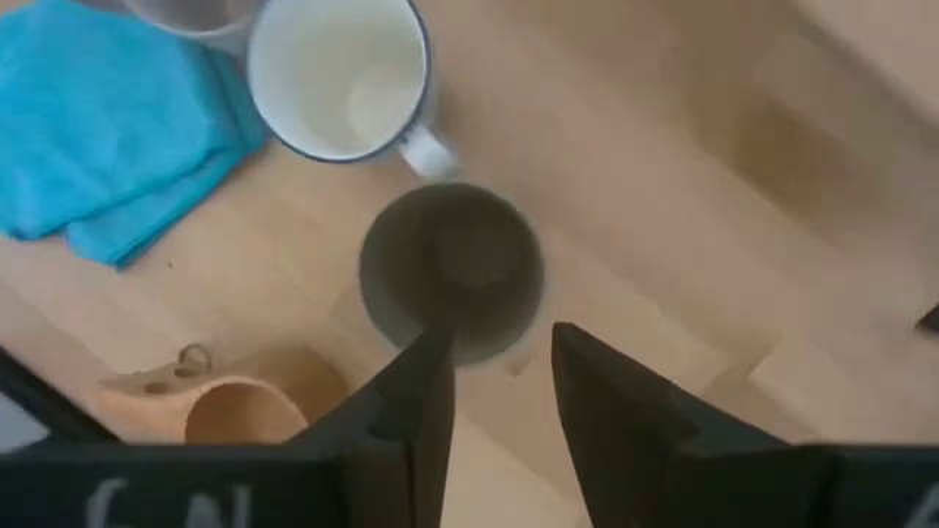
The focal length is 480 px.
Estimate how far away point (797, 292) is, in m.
0.29
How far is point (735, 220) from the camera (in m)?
0.29
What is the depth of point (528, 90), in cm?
29.9
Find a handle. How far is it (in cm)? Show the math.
Pixel: (432, 159)
Opposite edges: (405, 135), (453, 177)
Apparent span = sqrt((453 - 405)**2 + (177 - 135)**2) = 64 px
Real span ~ 2.9 cm
Distance = focal length * real span / apparent span = 480 * 2.9 / 64 = 21.8 cm
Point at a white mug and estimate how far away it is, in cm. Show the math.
Pixel: (341, 71)
Opposite edges: (251, 90), (432, 90)
Apparent span = 432 - 251 = 181 px
Real span ~ 8.3 cm
Distance = focal length * real span / apparent span = 480 * 8.3 / 181 = 22.0 cm
